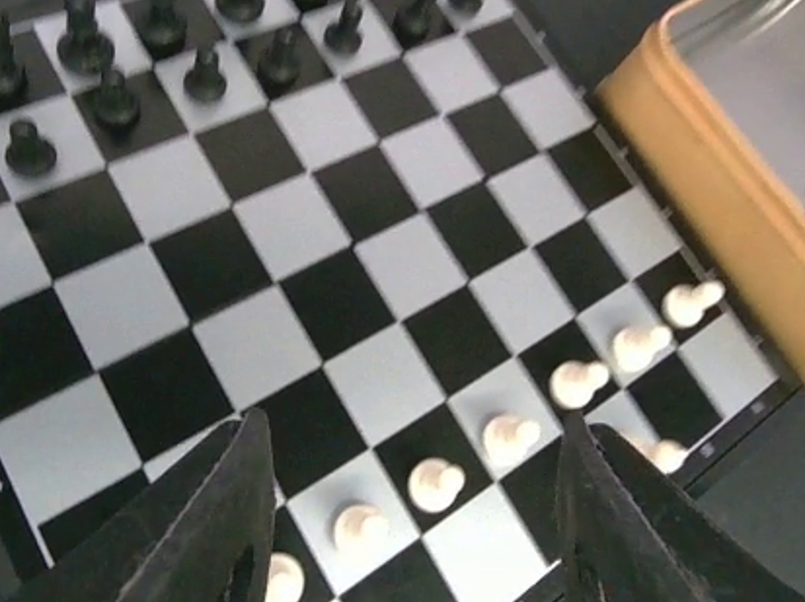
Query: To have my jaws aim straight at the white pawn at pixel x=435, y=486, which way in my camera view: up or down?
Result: down
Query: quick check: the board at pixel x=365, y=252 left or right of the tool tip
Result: left
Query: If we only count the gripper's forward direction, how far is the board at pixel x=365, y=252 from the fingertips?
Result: roughly 16.9 centimetres
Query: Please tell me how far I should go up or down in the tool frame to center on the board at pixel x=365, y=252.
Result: 6.5 centimetres down
